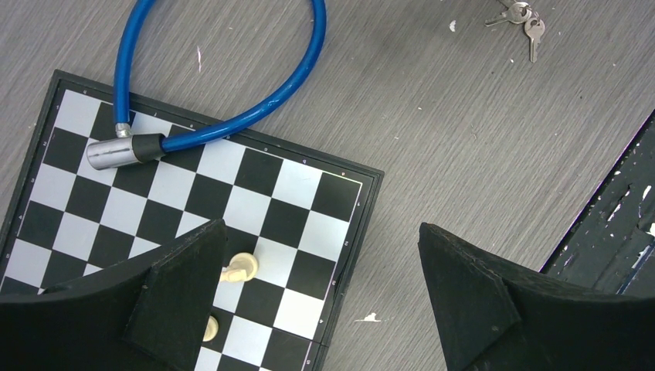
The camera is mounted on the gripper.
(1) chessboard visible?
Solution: Yes.
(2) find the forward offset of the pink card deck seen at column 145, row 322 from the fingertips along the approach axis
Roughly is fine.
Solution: Not found.
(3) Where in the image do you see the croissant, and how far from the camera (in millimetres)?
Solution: Not visible.
